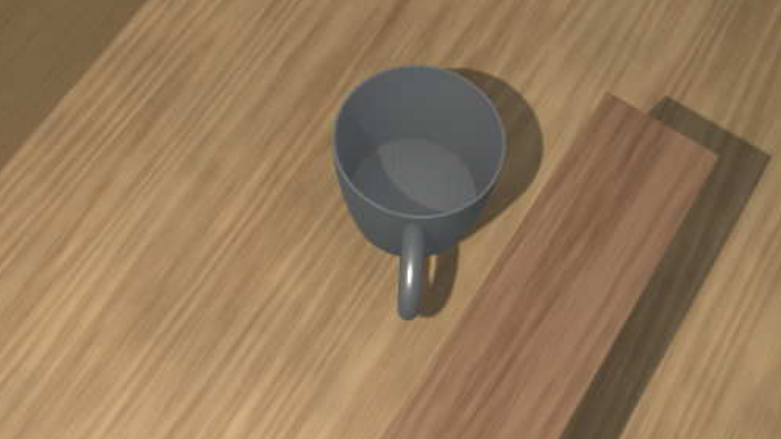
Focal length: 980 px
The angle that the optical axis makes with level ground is 66 deg.
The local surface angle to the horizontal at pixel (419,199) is 0 deg.
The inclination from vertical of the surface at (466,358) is 90 deg.
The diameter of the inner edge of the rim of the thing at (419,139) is 7.7 cm.
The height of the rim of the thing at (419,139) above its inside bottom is 6.0 cm.
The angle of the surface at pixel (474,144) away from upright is 7 deg.
